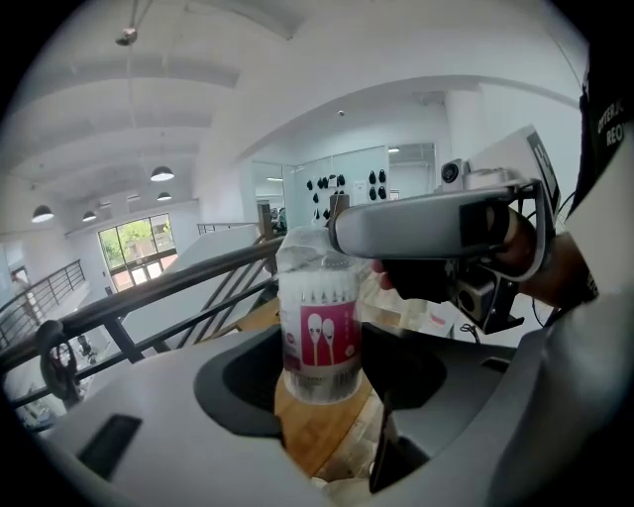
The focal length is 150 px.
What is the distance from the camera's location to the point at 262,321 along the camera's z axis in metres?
0.614

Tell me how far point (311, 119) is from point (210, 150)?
10.561 feet

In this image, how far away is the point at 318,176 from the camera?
138.08 inches

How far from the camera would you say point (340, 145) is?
2.890 meters

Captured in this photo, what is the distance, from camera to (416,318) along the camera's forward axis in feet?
4.707

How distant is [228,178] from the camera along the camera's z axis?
9.716ft

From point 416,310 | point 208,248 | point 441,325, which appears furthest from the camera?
point 208,248

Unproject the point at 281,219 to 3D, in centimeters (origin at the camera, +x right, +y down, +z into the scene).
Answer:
(-136.3, -127.8, 548.4)

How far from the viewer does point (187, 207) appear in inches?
201.60

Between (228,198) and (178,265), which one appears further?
(228,198)

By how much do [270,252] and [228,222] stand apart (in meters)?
3.488

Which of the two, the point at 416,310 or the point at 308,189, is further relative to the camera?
the point at 308,189

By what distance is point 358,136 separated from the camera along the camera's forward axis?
2.594 metres

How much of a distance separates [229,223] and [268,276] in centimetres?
199.9

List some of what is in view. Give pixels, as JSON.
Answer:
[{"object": "cotton swab container", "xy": [319, 317]}]

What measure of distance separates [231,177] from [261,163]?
0.881 metres

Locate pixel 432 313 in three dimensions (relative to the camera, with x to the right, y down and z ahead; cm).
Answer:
(107.4, 56.8, 115.1)

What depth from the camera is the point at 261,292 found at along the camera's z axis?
224.6 cm
